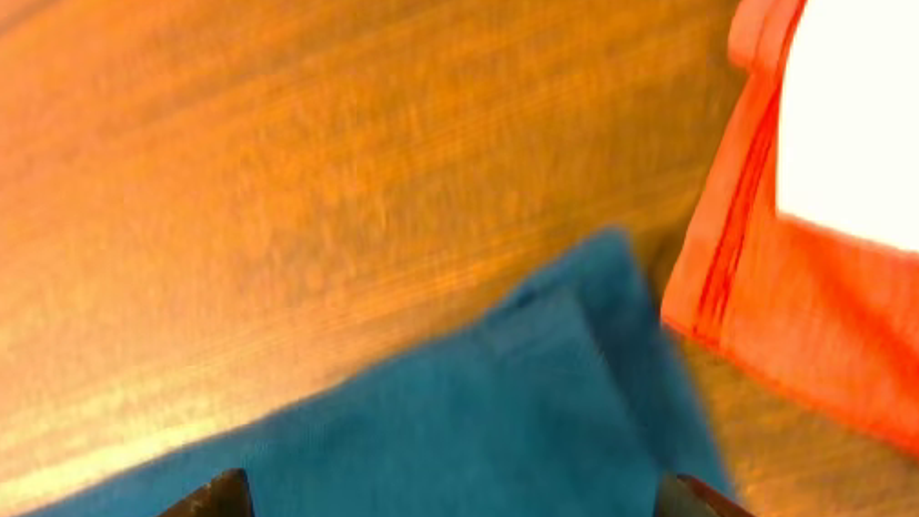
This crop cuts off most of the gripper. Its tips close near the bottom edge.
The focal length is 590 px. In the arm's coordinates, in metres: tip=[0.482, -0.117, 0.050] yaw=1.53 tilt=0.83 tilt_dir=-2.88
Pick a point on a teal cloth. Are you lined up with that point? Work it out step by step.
Teal cloth: pixel (455, 479)
Spot straight below the gripper: (539, 501)
Error right in the image ≈ -0.022 m
Error up in the image ≈ 0.005 m
Image right, in the arm's axes = (cos(yaw), sin(yaw)) = (cos(1.53), sin(1.53)) = (0.041, 0.999)
Image up, in the arm's axes = (-sin(yaw), cos(yaw)) = (-0.999, 0.041)
Move = error right × image right + error up × image up = -0.022 × (0.041, 0.999) + 0.005 × (-0.999, 0.041) = (-0.006, -0.022) m
New position = tip + move = (0.482, -0.117) + (-0.006, -0.022) = (0.476, -0.139) m
Distance to move = √((-0.006)² + (-0.022)²) = 0.023 m
Lined up (within 0.02 m)? 0.023 ≥ 0.02, so no
